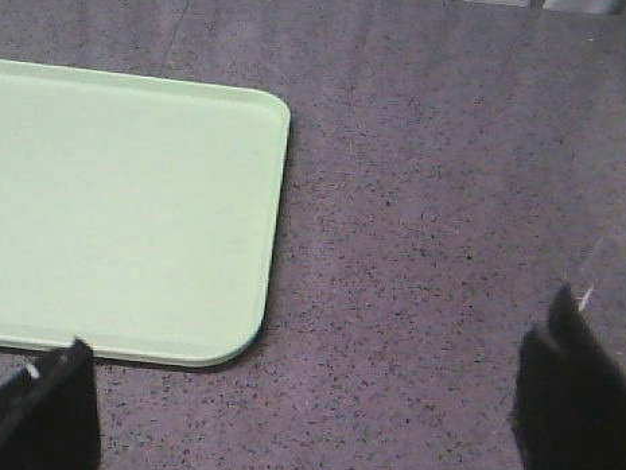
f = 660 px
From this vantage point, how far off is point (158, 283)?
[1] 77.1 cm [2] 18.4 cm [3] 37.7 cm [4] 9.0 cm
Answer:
3
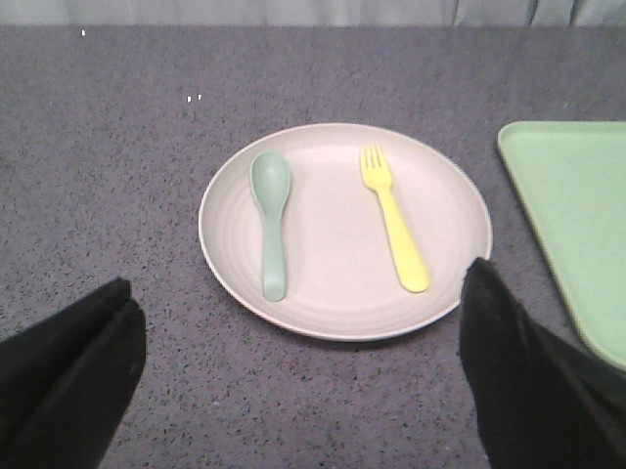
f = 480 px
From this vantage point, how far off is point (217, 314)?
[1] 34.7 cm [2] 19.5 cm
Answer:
1
